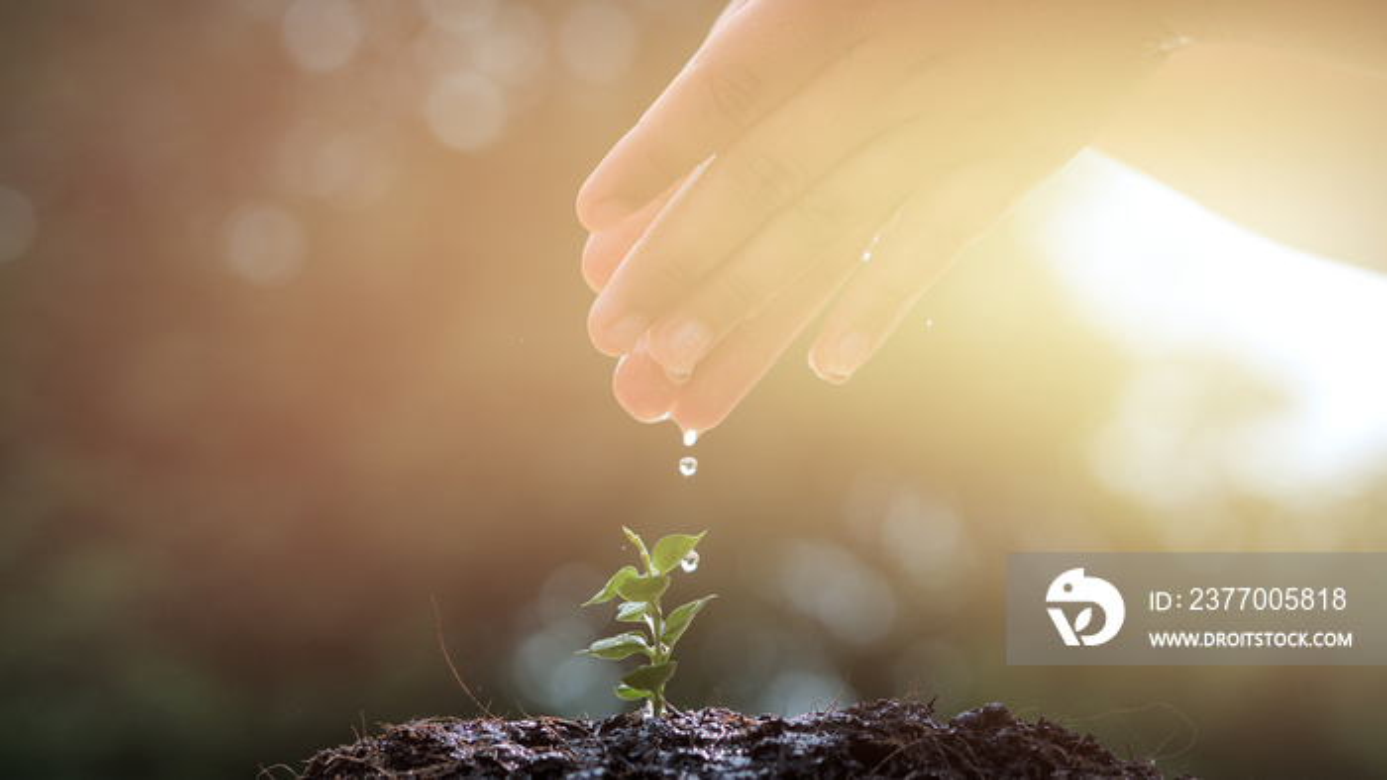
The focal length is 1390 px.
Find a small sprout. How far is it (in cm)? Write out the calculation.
Location: (648, 616)
Edges: (633, 699), (664, 537)
Span in the image = √((664 − 633)² + (699 − 537)²) = 165 px
Physical span ≈ 3.9 cm
Depth = focal length × physical span / span in the image = 1390 × 3.9 / 165 = 32.9 cm
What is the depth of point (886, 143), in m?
0.325
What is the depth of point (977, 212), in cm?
35.5
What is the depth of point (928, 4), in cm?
31.2
